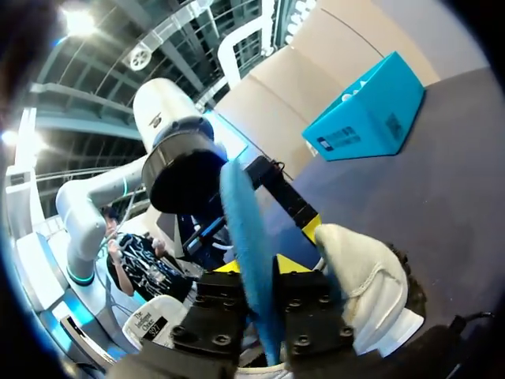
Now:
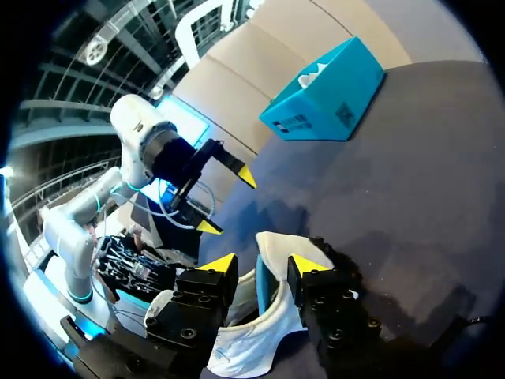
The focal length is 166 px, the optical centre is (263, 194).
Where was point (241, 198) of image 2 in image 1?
[276, 217]
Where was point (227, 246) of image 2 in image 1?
hidden
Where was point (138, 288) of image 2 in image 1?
[146, 290]
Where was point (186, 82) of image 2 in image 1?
[228, 100]
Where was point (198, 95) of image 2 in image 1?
[239, 114]
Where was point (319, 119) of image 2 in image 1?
[368, 130]
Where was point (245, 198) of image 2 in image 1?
[280, 217]
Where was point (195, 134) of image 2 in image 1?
[234, 152]
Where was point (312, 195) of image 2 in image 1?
[361, 212]
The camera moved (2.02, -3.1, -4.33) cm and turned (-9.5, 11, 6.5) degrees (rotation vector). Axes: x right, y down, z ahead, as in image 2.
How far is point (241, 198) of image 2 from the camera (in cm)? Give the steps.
In image 1: (276, 217)
Lens distortion: small
Without the rotation = (276, 217) rotated by (9.5, -11, -6.5) degrees = (245, 190)
Disparity in y = 190 - 198 = -8 px, too small to triangulate
Depth: about 66.4 cm
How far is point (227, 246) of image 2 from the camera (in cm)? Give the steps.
In image 1: hidden, so can't triangulate
Depth: about 50.6 cm
